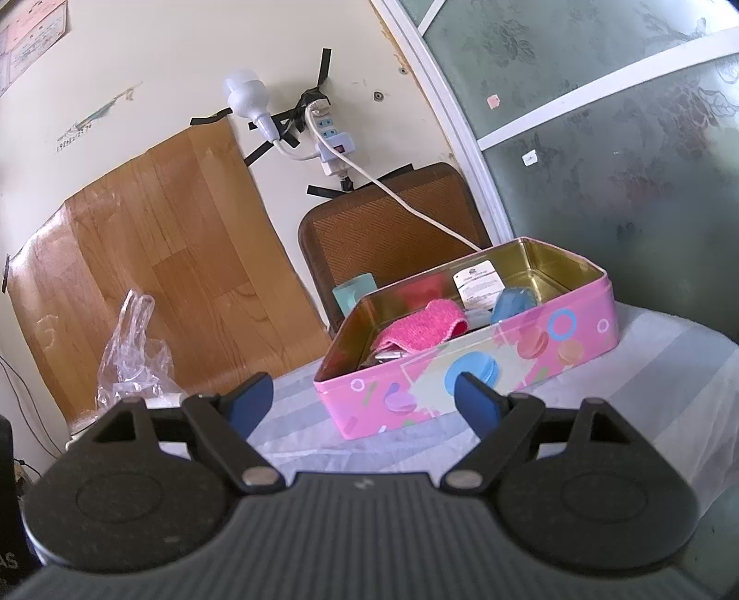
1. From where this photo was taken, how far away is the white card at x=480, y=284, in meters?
0.497 m
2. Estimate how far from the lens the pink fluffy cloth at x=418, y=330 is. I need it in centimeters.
37.9 cm
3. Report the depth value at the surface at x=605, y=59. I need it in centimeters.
23.7 cm
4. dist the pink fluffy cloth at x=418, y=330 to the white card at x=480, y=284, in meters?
0.175 m
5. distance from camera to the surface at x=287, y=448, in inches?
13.5 in
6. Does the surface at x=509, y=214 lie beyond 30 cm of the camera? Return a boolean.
true
